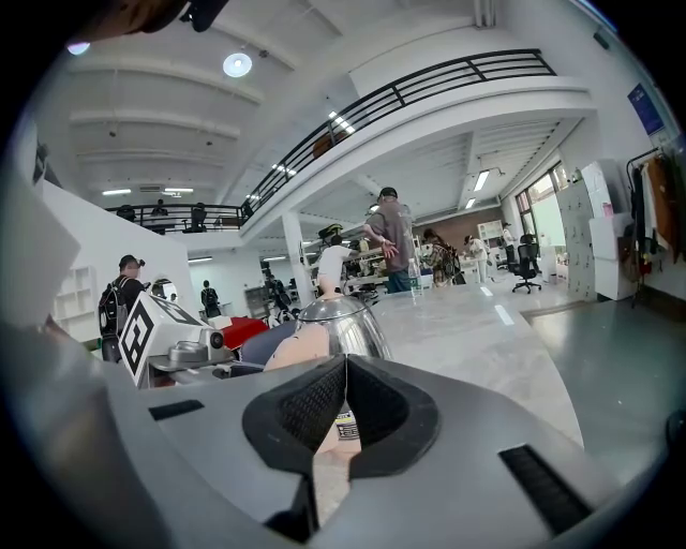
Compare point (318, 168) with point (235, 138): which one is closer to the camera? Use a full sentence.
In this photo, of point (318, 168) and point (235, 138), the one closer to the camera is point (318, 168).
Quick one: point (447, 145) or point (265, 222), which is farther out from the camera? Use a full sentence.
Measured from the camera, the farther of point (265, 222) and point (447, 145) is point (265, 222).
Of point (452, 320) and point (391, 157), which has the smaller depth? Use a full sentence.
Of point (452, 320) and point (391, 157), the camera is closer to point (452, 320).
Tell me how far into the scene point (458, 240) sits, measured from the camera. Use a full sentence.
In this image, the depth of point (458, 240) is roughly 4.96 m.
